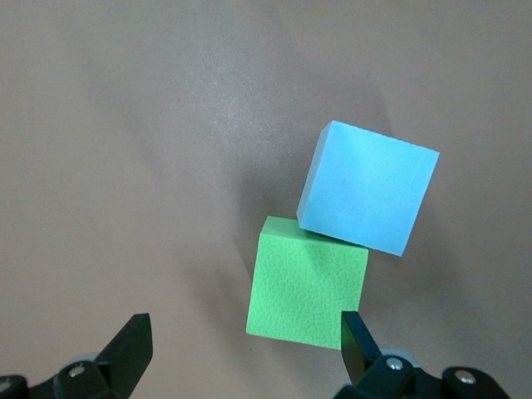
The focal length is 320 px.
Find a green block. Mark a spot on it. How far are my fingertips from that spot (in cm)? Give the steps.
Where the fingertips would meet: at (246, 317), depth: about 16.4 cm
Green block: at (309, 273), depth: about 17.8 cm
Ahead = object depth - fingertip depth = 17.8 - 16.4 = 1.4 cm
Right of the fingertips: about 3.4 cm
Down from the fingertips: about -1.9 cm
Distance = sqrt(ahead^2 + right^2 + down^2) = sqrt(1.4^2 + 3.4^2 + (-1.9)^2) = 4.1 cm
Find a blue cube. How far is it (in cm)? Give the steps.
Location: (368, 178)
Edge pixels: (350, 241), (382, 135)
Apparent size = sqrt((382 - 350)^2 + (241 - 135)^2) = 111 px
True size: about 6.0 cm
Distance = focal length * true size / apparent size = 320 * 6.0 / 111 = 17.3 cm
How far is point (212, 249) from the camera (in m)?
0.241
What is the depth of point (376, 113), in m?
0.223
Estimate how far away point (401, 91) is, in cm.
22.1
